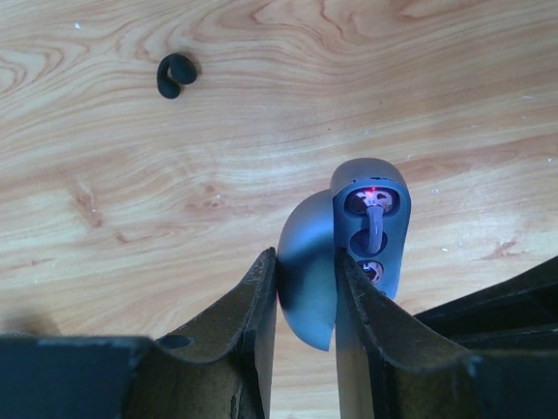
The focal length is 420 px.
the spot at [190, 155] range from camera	28 centimeters.
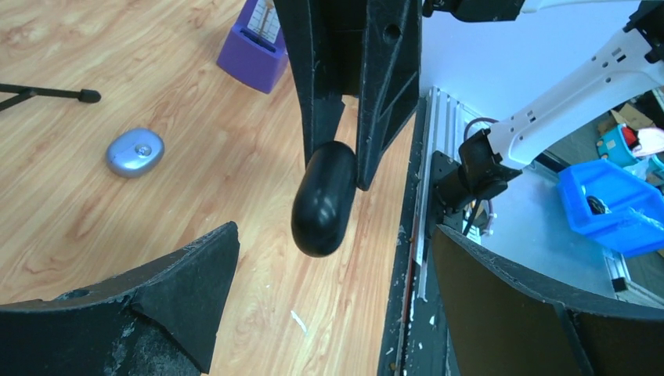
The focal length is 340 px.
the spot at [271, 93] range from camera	55 centimeters.
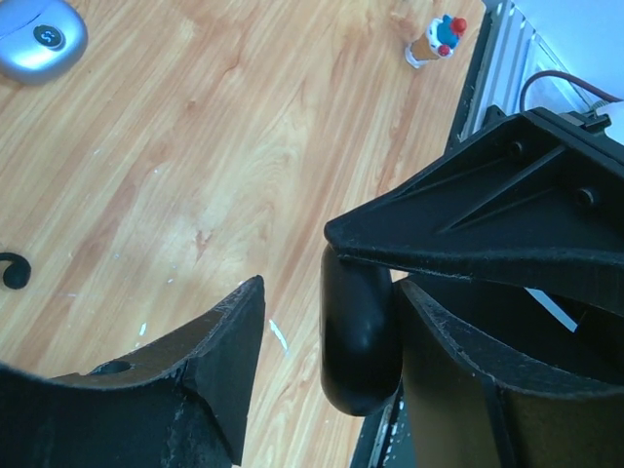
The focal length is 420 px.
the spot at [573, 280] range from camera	11 centimeters.
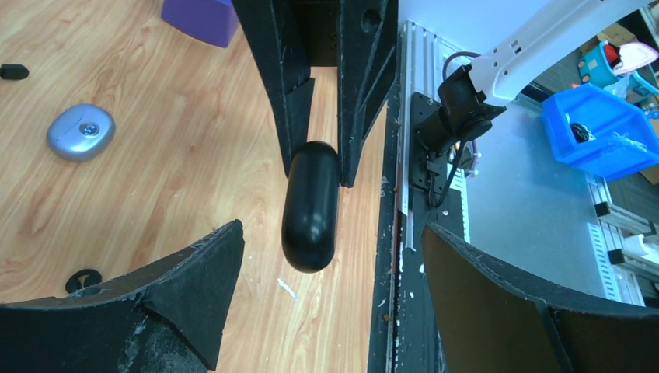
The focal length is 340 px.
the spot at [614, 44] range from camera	324 centimeters.
